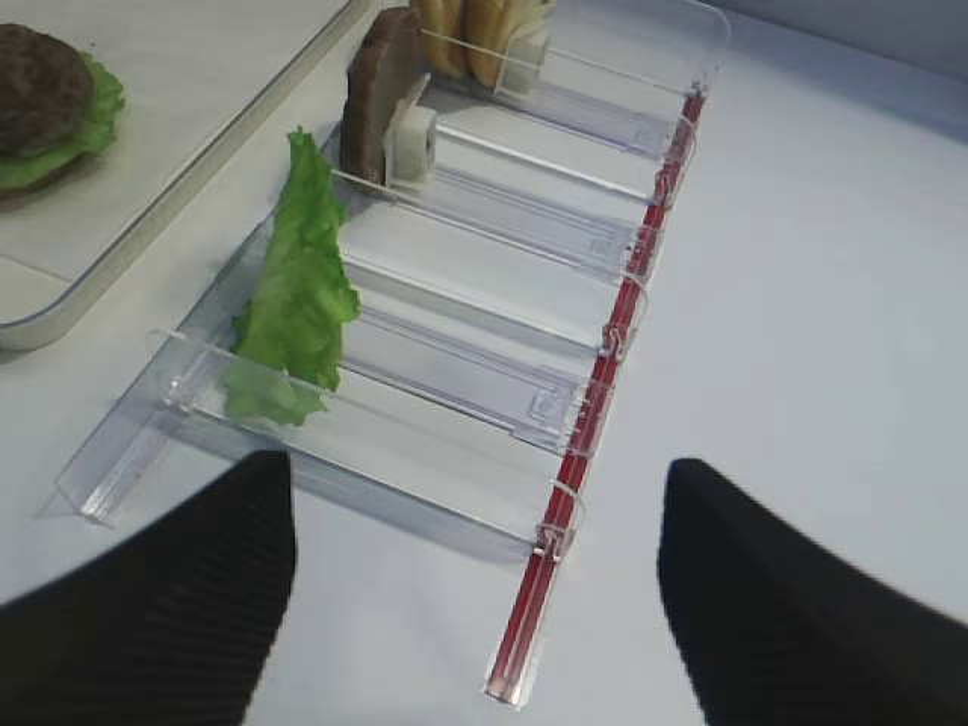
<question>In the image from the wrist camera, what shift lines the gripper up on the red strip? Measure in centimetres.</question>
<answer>right 0.7, down 14.3</answer>
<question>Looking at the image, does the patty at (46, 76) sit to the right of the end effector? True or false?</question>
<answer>False</answer>
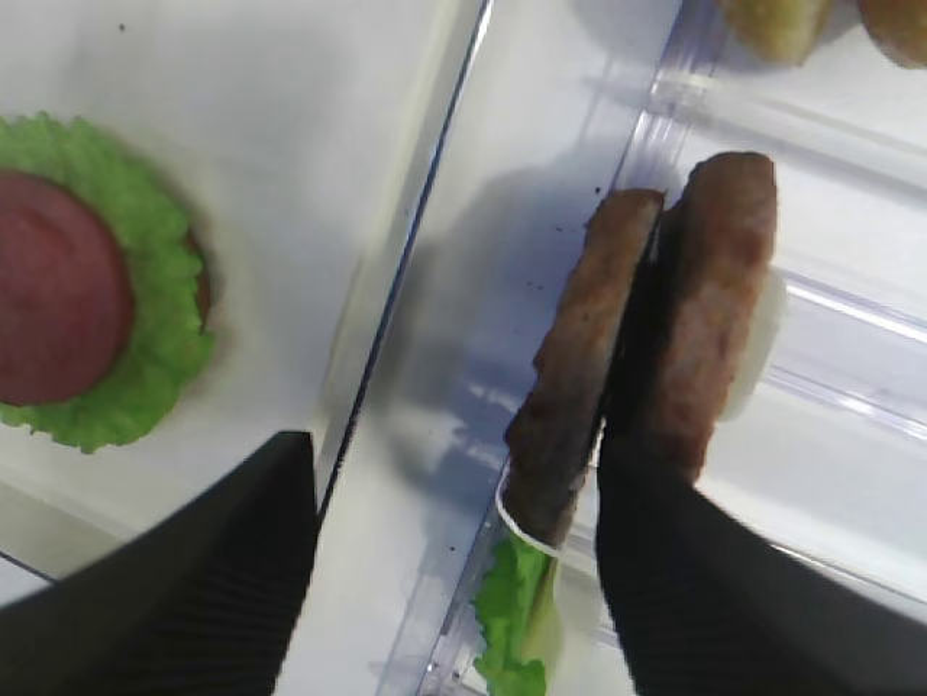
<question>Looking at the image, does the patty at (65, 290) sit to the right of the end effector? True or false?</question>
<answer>False</answer>
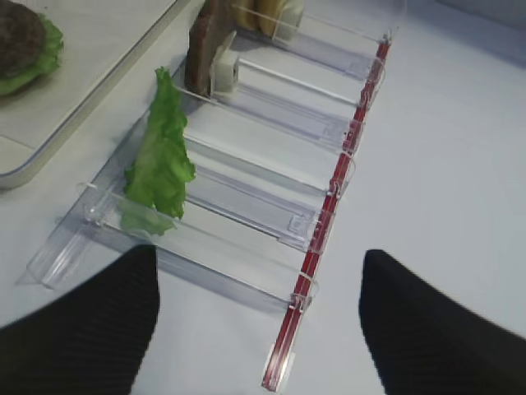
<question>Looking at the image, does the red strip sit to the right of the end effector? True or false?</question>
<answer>True</answer>
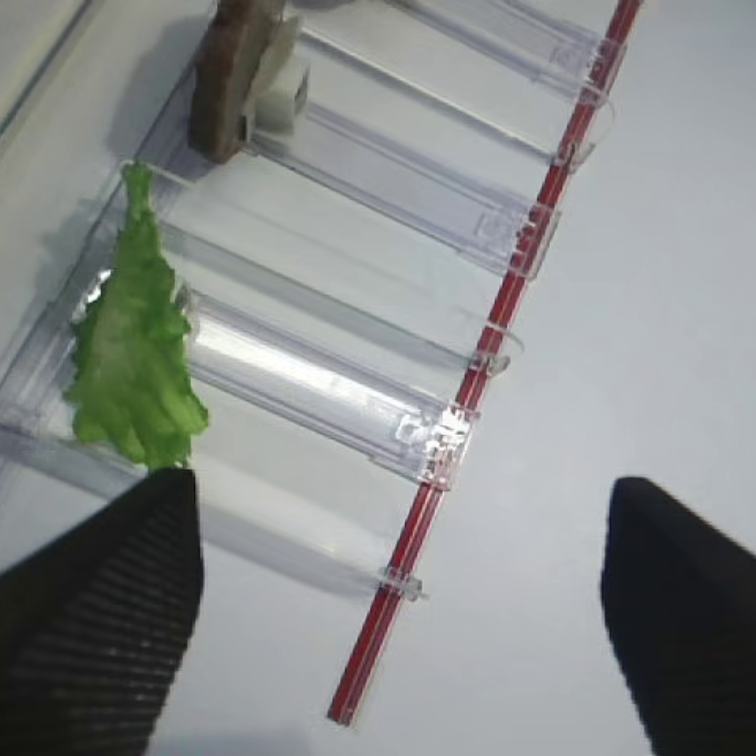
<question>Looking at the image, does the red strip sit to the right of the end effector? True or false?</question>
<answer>False</answer>
